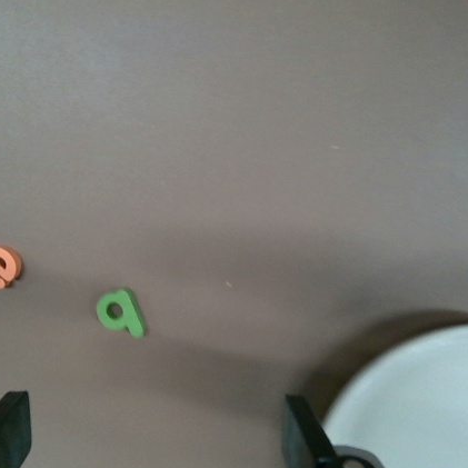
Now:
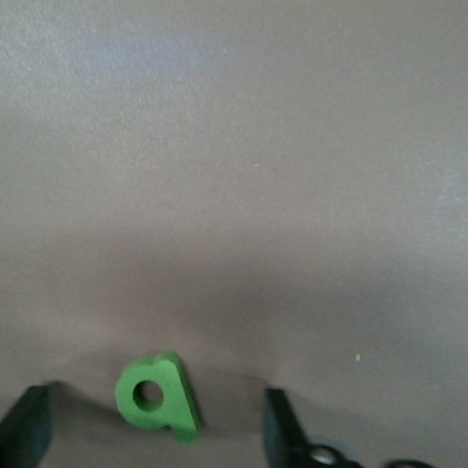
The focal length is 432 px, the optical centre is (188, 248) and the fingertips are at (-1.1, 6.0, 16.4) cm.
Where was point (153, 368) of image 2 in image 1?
[116, 296]
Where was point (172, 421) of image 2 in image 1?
[129, 325]
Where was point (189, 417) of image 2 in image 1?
[138, 323]
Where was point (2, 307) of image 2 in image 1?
[32, 268]
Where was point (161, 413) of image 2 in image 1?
[122, 320]
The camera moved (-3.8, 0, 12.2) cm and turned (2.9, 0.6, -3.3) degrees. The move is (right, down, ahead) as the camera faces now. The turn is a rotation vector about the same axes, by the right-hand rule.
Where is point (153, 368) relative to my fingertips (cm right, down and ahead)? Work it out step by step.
Match in image 1: (116, 296)
Lens distortion: small
With the camera's turn undone = (116, 296) rotated by (-2.9, -0.6, 3.3) degrees = (108, 314)
Disparity in y = 314 - 368 = -54 px
Pixels from centre = 314 - 248 = 66 px
Depth = (focal length * move down - pixels from centre * move ahead) / disparity = (432 * 0 - 66 * 12.2) / (-54) = (0 - 805.2) / (-54) = -805.2 / (-54) = 14.9 cm
Right of the camera = (x - centre x) * depth / focal length = (153 - 188) * 14.9 / 432 = -1.2 cm
Down from the camera = (y - centre y) * depth / focal length = (368 - 248) * 14.9 / 432 = 4.1 cm
Offset = (right, down, depth) - fingertips = (-1.2, 4.1, 14.9) - (-1.1, 6.0, 16.4) = (-0.1, -1.9, -1.5) cm
Is that point where the fingertips would close? no
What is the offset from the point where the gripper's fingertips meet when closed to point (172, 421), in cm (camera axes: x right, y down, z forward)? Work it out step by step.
Match in image 1: (129, 325)
Lens distortion: small
With the camera's turn undone = (129, 325) rotated by (-2.9, -0.6, 3.3) degrees = (119, 344)
Disparity in y = 344 - 421 = -77 px
Pixels from centre = 344 - 248 = 96 px
Depth = (focal length * move down - pixels from centre * move ahead) / disparity = (432 * 0 - 96 * 12.2) / (-77) = (0 - 1171.2) / (-77) = -1171.2 / (-77) = 15.2 cm
Right of the camera = (x - centre x) * depth / focal length = (172 - 188) * 15.2 / 432 = -0.6 cm
Down from the camera = (y - centre y) * depth / focal length = (421 - 248) * 15.2 / 432 = 6.1 cm
Offset = (right, down, depth) - fingertips = (-0.6, 6.1, 15.2) - (-1.1, 6.0, 16.4) = (0.5, 0.1, -1.2) cm
Is that point where the fingertips would close? yes
